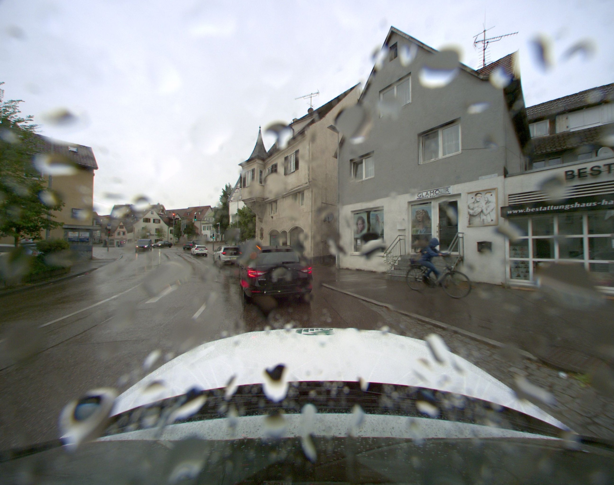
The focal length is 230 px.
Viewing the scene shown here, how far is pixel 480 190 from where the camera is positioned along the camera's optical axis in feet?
26.9

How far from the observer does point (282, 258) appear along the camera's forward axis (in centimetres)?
535

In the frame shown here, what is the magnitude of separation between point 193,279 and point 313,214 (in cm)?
845

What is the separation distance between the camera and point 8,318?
819 centimetres

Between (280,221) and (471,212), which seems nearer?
(471,212)

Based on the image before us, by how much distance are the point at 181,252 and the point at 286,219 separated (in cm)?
3197

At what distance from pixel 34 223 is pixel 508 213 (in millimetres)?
17403

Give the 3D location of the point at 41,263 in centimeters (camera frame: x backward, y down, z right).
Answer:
(-1024, 99, -1201)

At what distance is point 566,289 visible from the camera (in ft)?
20.8

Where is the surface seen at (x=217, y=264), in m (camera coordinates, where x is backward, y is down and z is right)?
(-17.46, 1.75, -7.14)

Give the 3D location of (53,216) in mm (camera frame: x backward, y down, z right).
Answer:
(-11100, -1186, -12445)

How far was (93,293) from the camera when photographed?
7970 millimetres

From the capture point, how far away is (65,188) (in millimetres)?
20386

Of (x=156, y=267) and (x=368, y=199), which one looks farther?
(x=156, y=267)

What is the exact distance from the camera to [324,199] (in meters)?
16.4

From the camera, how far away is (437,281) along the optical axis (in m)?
6.30

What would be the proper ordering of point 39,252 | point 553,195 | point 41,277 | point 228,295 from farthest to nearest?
point 39,252
point 41,277
point 553,195
point 228,295

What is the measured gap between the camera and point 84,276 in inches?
477

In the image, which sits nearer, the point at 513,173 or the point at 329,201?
the point at 513,173

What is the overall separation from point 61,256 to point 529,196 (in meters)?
20.6

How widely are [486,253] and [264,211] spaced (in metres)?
17.7

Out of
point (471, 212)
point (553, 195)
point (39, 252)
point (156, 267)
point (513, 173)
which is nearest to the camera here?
point (553, 195)

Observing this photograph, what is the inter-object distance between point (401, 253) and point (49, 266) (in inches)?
639
